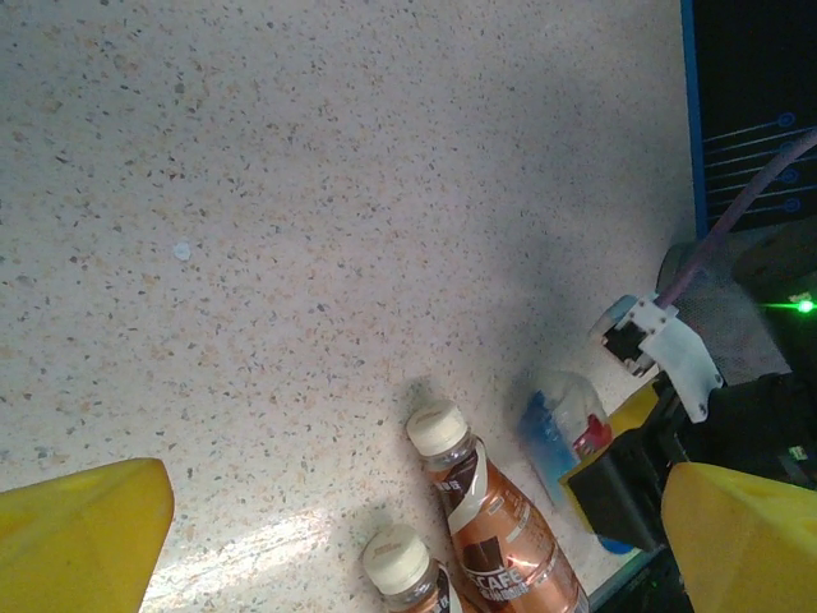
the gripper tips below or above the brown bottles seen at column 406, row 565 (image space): above
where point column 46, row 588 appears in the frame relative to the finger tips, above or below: below
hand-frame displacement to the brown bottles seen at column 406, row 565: left: 0.2 inches, down: 6.1 inches, forward: 3.7 inches
